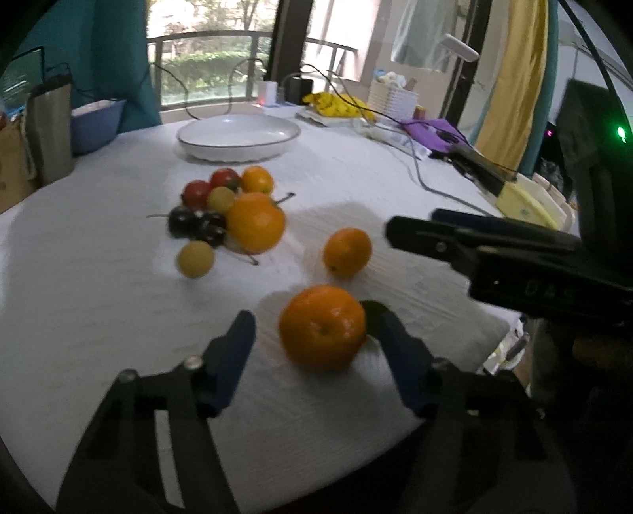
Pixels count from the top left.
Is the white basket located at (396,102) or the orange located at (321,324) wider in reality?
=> The white basket
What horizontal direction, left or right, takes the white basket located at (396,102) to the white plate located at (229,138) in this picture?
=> Left
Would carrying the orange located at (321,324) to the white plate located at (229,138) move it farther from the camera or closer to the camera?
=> Farther
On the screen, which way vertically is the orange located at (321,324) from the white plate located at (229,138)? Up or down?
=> Down
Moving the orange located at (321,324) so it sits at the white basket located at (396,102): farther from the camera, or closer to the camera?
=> Farther
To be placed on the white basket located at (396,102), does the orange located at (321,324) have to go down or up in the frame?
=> Up
